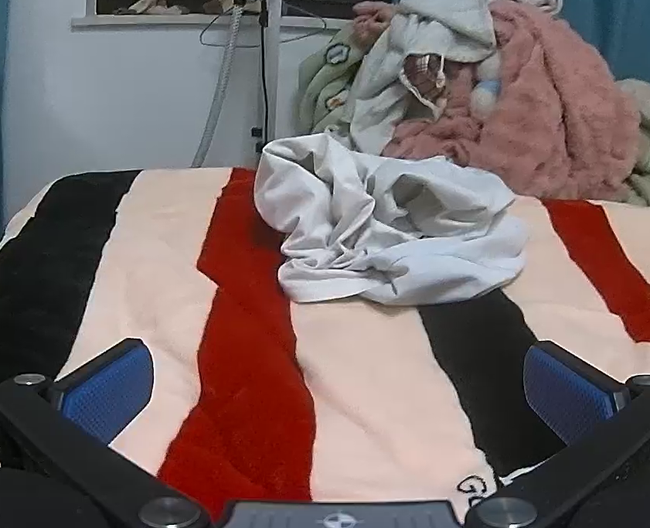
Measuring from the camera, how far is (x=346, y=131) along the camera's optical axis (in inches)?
55.99

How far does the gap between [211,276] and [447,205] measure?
0.222 m

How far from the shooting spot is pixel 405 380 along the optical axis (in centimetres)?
37.5

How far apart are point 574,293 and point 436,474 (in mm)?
295

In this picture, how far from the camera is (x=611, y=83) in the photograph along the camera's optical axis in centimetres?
125.1

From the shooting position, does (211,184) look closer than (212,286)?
No

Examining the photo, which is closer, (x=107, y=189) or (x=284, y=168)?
(x=284, y=168)

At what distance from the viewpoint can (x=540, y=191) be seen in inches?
45.75

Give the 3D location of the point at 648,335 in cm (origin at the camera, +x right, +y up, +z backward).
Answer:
(28.4, -6.9, -45.1)

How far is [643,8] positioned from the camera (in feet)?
5.369

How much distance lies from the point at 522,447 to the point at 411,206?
0.275 metres

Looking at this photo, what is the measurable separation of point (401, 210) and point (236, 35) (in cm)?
108.3

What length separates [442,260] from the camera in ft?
1.531

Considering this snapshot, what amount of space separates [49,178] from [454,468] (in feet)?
5.995

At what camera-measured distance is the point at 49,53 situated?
1649 mm

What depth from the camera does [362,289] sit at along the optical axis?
473 millimetres

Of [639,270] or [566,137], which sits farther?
[566,137]

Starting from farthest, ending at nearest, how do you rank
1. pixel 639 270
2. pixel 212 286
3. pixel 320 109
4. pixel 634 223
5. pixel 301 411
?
pixel 320 109
pixel 634 223
pixel 639 270
pixel 212 286
pixel 301 411

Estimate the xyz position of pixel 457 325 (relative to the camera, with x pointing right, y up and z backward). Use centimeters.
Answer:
(10.3, -4.9, -44.3)

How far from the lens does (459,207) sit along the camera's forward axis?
0.525 m

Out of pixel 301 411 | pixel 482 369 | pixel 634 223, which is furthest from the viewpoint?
pixel 634 223

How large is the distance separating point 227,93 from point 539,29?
88.7cm

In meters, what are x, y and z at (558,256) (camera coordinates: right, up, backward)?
(0.249, 0.005, -0.585)
